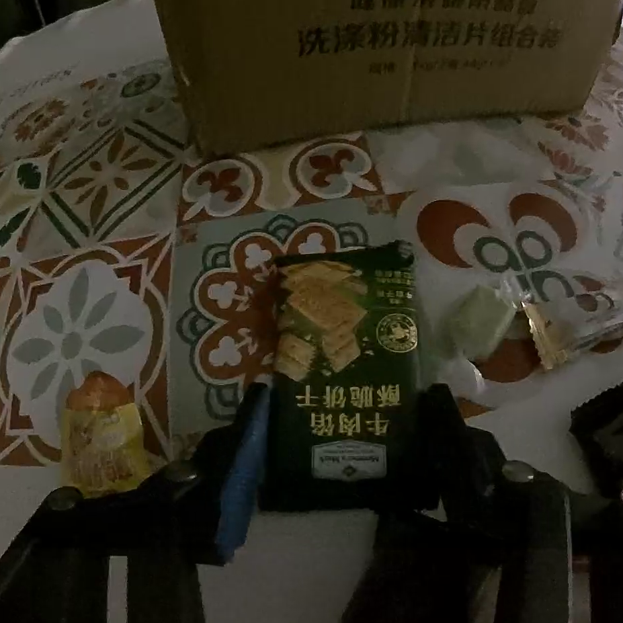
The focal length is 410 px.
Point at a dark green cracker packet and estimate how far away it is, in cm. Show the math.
Pixel: (343, 404)
Edges: (274, 375), (417, 375)
Apparent span = 417 − 274 = 143 px
Physical span ≈ 4.2 cm
Distance from the camera = focal length × physical span ÷ apparent span = 410 × 4.2 ÷ 143 = 12.0 cm
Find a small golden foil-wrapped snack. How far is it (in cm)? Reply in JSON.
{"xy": [104, 456], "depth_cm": 9.6}
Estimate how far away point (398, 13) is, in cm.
13.8
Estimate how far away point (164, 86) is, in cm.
23.0
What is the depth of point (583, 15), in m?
0.147
